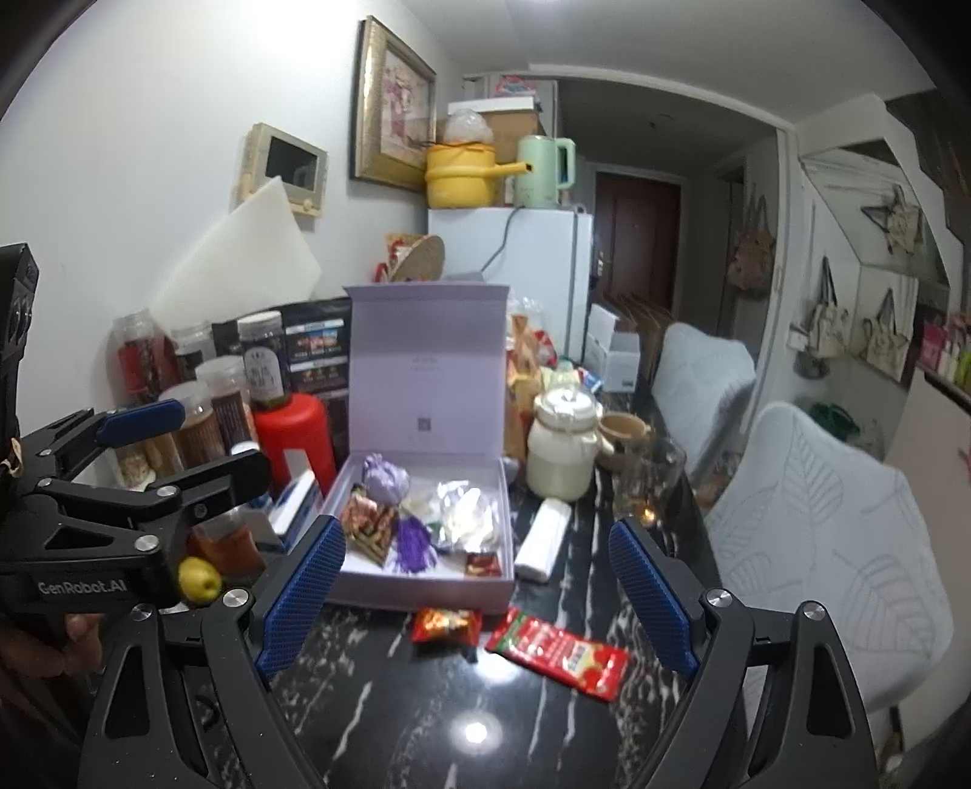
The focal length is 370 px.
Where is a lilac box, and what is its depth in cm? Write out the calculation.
Pixel: (426, 406)
Endpoints: (350, 450), (502, 447)
Apparent span = sqrt((502 - 350)^2 + (450 - 447)^2) = 152 px
True span: about 22.2 cm
Depth = focal length * true span / apparent span = 370 * 22.2 / 152 = 54.0 cm
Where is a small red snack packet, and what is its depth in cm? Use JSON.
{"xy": [592, 667], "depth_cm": 28.3}
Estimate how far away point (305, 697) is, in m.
0.24
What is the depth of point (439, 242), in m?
0.78
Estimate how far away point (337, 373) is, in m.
0.52
